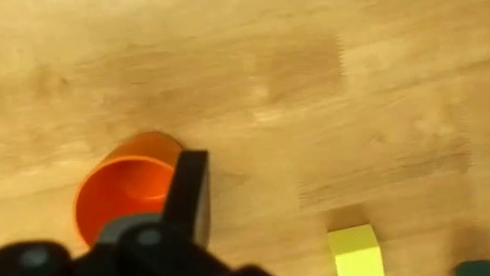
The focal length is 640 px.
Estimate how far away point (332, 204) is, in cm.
49.1
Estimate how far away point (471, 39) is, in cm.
46.5
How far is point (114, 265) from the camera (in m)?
0.113
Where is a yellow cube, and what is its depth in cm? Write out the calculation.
Position in the image: (352, 243)
Opposite edges: (335, 260), (380, 249)
Span in the image = √((380 − 335)² + (260 − 249)²) = 46 px
Real span ≈ 3.4 cm
Distance from the camera = focal length × real span ÷ span in the image = 640 × 3.4 ÷ 46 = 47.3 cm
